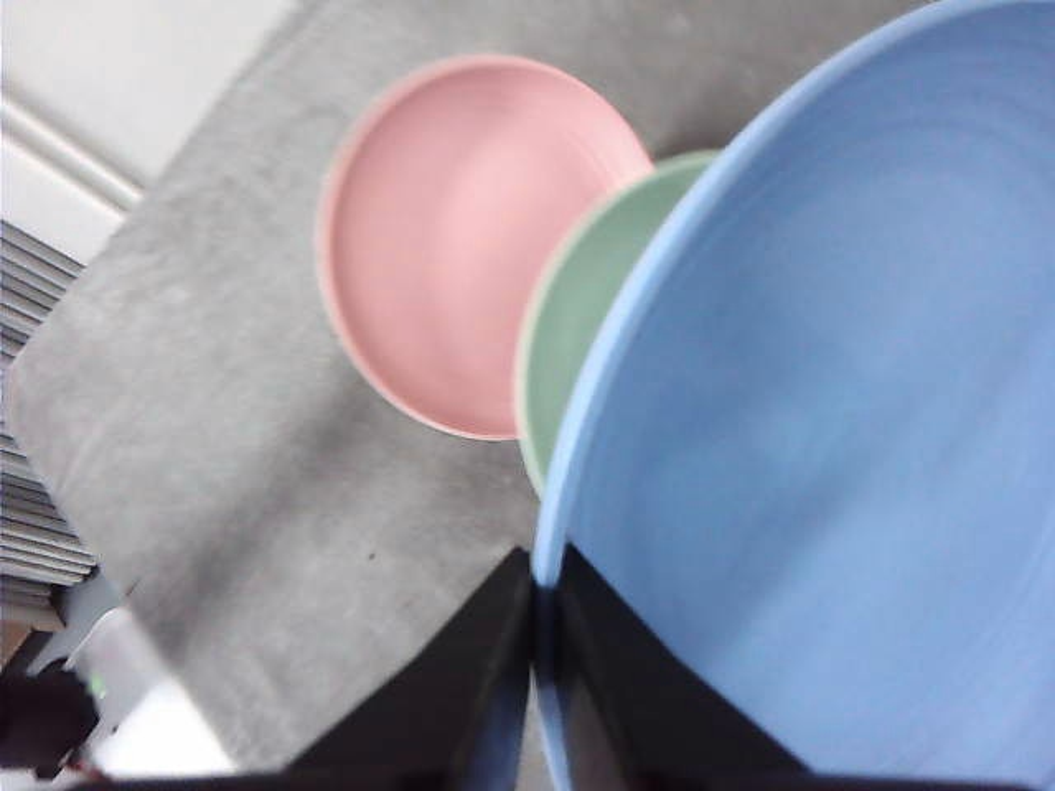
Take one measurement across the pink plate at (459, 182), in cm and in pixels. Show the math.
Physical size ~ 18.9 cm
Opposite edges: (378, 389), (545, 65)
Apparent size = sqrt((545 - 378)**2 + (389 - 65)**2) = 365 px
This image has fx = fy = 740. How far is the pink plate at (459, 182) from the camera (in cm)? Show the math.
Depth = focal length * physical size / apparent size = 740 * 18.9 / 365 = 38.3 cm
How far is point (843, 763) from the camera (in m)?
0.166
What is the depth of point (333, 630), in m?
0.469
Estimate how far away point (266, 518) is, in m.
0.525
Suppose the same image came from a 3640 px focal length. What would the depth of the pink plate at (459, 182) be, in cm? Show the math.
Depth = focal length * physical size / apparent size = 3640 * 18.9 / 365 = 188.5 cm
